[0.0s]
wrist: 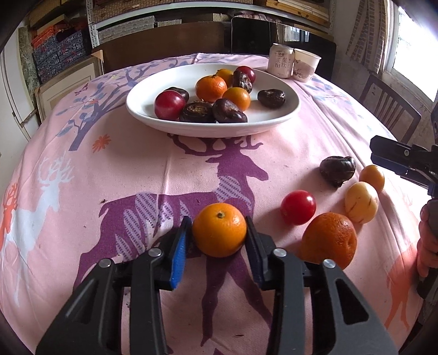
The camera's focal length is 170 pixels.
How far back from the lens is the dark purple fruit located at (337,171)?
13.1 cm.

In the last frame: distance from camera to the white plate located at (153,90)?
24.4 cm.

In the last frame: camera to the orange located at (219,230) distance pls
9.6 cm.

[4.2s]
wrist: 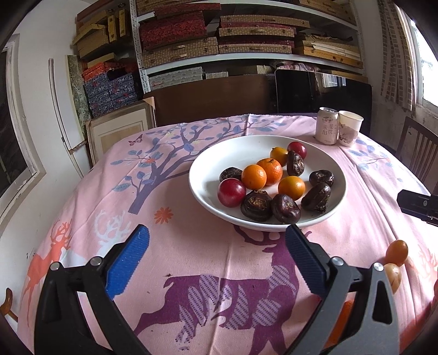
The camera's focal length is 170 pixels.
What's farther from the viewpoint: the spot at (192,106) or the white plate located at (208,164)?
The spot at (192,106).

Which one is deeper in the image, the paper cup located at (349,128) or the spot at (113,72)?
The spot at (113,72).

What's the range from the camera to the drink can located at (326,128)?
34.3 cm.

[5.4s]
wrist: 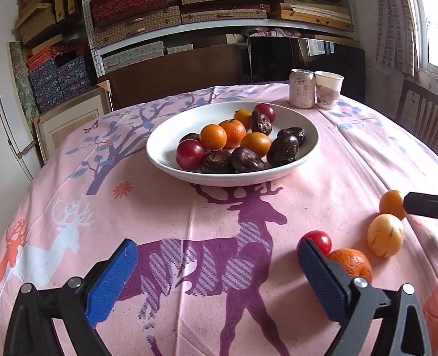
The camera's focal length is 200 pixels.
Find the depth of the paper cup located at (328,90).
37.5 cm.

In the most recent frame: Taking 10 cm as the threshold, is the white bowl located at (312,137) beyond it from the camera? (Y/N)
Y.

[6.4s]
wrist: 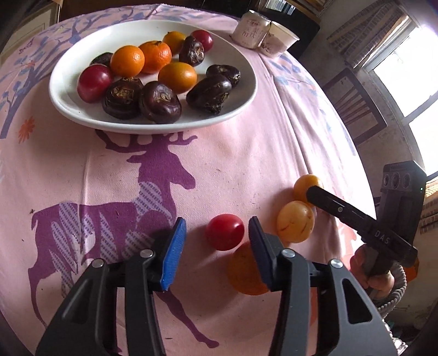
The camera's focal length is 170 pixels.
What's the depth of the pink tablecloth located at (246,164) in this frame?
17.3 cm.

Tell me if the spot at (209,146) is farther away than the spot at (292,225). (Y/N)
Y.

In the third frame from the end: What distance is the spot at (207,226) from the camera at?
21.8 cm.

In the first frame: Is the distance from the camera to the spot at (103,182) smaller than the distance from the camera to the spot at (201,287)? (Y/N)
N.

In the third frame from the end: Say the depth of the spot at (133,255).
8.4 cm.

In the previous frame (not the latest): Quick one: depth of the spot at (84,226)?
20.5 cm.

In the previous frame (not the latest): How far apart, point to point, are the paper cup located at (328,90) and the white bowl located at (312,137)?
22.1 cm.

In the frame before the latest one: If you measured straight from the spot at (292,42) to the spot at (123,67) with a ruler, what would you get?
103.9 cm.

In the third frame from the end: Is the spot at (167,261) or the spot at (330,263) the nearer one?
The spot at (330,263).

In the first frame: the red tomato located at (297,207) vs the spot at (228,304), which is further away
The red tomato located at (297,207).

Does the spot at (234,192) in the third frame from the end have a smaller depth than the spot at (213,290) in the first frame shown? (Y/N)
N.

